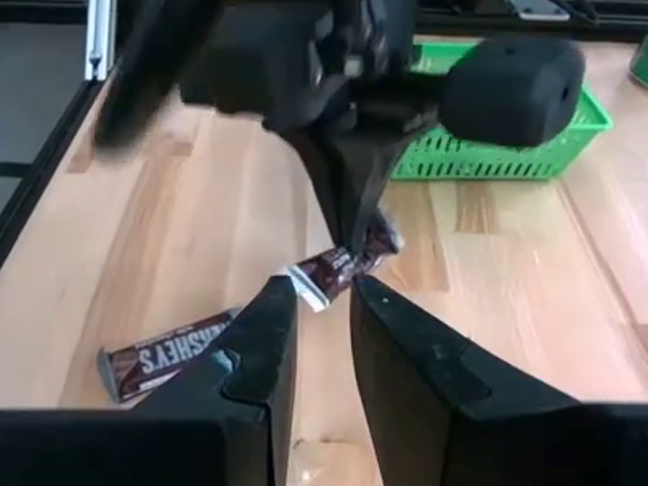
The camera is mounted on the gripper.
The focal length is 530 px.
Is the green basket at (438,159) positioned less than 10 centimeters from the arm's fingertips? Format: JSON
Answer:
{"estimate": false}
